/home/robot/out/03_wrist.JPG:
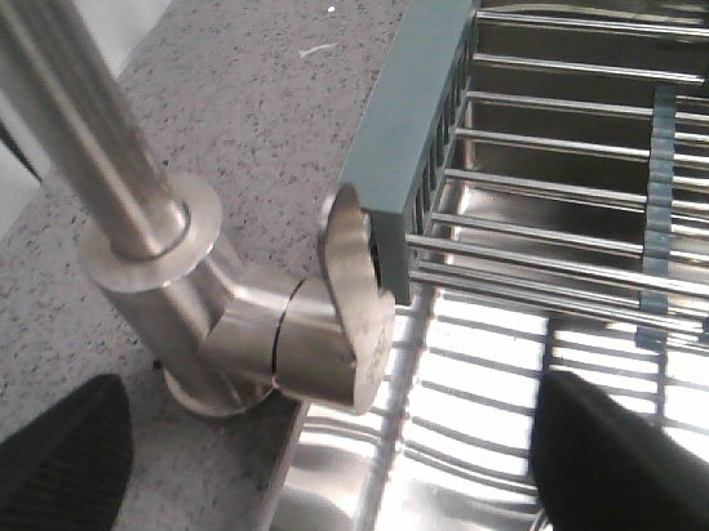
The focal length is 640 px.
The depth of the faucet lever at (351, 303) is 17.9 cm.
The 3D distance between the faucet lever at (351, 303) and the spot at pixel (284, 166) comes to 15.5 cm.
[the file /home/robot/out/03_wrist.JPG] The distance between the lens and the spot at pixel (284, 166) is 31.7 cm.
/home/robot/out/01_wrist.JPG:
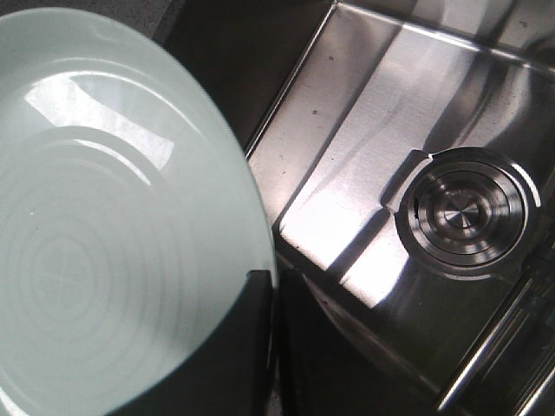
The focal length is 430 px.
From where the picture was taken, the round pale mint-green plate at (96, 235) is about 15.7 cm away.
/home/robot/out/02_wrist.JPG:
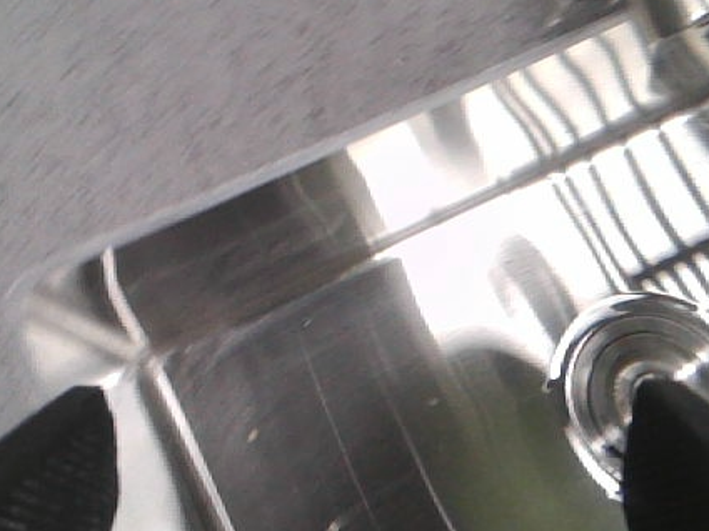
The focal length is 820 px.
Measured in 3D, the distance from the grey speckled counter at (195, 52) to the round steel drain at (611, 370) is 31.3 cm.
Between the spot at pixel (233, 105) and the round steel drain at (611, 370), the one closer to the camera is the spot at pixel (233, 105).
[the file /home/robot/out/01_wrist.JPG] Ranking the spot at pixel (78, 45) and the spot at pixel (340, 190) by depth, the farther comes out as the spot at pixel (340, 190).
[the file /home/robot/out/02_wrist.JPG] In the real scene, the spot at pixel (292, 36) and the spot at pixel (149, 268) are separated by 12.1 cm, point to point.
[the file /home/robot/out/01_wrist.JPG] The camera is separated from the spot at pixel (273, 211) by 57.9 cm.
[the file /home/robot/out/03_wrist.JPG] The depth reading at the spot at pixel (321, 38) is 36.8 cm.
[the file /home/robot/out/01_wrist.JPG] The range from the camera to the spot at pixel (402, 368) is 45.0 cm.
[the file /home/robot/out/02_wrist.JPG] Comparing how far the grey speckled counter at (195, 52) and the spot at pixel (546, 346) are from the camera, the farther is the spot at pixel (546, 346).
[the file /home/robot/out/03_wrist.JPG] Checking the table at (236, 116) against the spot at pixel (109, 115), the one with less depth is the spot at pixel (109, 115).
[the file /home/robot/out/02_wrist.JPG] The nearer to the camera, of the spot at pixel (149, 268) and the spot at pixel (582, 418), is the spot at pixel (149, 268).
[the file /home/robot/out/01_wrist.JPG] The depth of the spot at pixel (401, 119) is 51.2 cm.
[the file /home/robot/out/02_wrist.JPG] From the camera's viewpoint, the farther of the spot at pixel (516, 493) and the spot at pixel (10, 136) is the spot at pixel (516, 493).
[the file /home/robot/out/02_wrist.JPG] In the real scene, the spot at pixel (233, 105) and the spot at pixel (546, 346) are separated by 24.6 cm, point to point.
